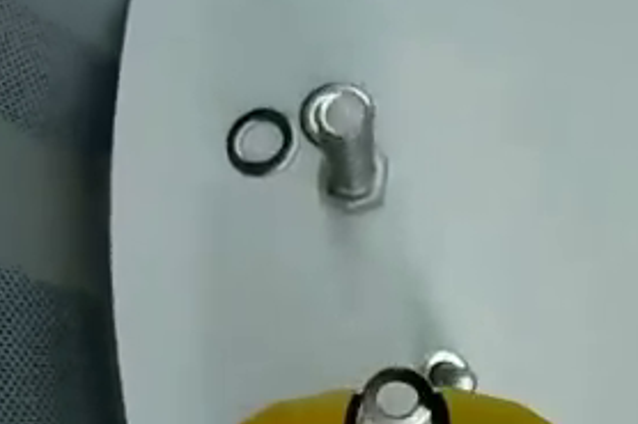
Q1. What gripper opening do I need for the black washer?
[A] 12.3 cm
[B] 6.6 cm
[C] 3.5 cm
A1. [C] 3.5 cm

Q2. Tell me the distance from the viewpoint to the black washer.
[A] 23.9 cm
[B] 15.4 cm
A2. [A] 23.9 cm

